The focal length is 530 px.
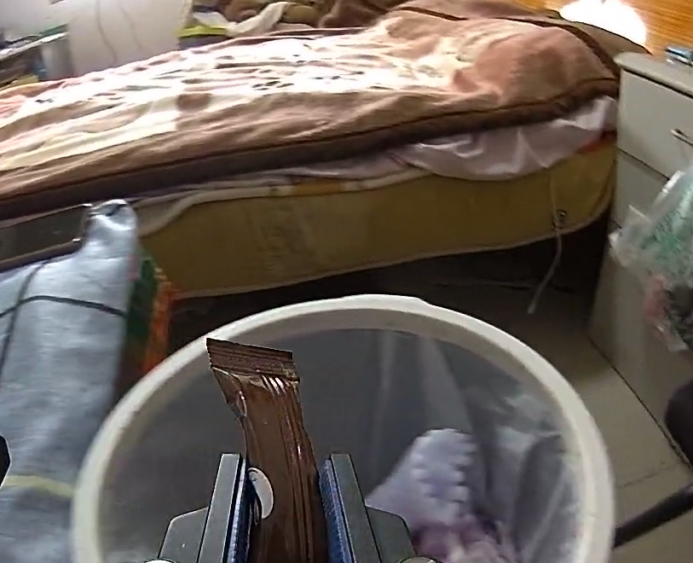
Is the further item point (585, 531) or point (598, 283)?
point (598, 283)

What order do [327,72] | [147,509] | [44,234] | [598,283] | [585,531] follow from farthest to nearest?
[327,72] → [598,283] → [44,234] → [147,509] → [585,531]

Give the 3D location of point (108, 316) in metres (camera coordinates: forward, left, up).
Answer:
(0.343, 0.166, -0.022)

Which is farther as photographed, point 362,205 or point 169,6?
point 169,6

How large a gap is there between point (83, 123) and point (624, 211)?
1.141 meters

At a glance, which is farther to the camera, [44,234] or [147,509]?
[44,234]

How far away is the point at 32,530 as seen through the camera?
19.0cm

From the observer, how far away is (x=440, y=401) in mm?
305

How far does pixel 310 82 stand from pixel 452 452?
3.484 ft

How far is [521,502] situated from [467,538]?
52mm

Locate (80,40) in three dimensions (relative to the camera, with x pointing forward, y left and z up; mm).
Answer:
(2419, 1398, 1381)

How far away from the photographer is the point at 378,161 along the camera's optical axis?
807 mm

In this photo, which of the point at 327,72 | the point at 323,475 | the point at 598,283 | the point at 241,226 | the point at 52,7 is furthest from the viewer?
the point at 52,7

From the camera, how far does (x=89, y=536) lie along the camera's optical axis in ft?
0.599

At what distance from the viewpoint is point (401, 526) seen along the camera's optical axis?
9.0cm

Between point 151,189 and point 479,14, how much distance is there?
45.68 inches

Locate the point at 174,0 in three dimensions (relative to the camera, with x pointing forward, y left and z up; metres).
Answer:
(2.430, 0.858, 1.537)

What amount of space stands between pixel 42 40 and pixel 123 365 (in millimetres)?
2544

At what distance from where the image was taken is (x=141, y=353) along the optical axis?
16.11 inches

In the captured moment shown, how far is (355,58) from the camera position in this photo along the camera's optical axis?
136.7cm

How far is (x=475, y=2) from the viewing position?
1.487 metres

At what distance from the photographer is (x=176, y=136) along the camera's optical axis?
0.828m

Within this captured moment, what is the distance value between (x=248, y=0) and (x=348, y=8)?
78.8 centimetres
